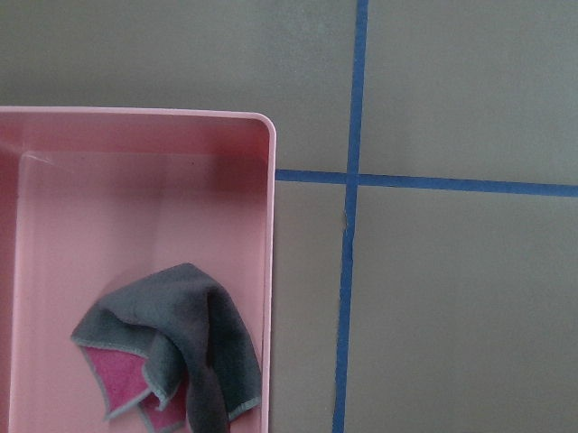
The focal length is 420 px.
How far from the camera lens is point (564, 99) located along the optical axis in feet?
1.241

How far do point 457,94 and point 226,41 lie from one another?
216 mm

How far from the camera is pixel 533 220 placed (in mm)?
375

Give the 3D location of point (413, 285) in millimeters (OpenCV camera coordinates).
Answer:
(110, 63, 374)

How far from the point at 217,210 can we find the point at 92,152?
124 millimetres

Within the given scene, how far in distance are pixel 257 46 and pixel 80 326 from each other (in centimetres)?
29.3

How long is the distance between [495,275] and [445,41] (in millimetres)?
218

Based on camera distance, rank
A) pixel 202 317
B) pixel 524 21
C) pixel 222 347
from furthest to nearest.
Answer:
1. pixel 524 21
2. pixel 222 347
3. pixel 202 317

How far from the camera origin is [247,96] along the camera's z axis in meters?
0.379

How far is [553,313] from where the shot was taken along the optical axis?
372mm

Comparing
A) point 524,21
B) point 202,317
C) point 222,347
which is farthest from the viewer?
point 524,21

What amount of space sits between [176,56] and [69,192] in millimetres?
156

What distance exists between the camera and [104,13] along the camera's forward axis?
0.383 metres

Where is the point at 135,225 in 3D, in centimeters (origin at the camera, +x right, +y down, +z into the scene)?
(-13.8, 1.0, 37.4)

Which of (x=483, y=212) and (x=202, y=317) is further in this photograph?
(x=483, y=212)

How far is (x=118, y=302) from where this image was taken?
338 millimetres

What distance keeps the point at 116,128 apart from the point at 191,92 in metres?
0.093

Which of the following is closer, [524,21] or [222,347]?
[222,347]

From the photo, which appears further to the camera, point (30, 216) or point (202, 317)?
point (30, 216)

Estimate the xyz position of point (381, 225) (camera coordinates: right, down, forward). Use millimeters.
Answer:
(82, 9, 375)

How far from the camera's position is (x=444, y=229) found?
0.375 meters

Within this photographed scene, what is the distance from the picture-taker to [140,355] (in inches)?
14.11

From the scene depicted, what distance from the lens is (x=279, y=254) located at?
37.5 centimetres
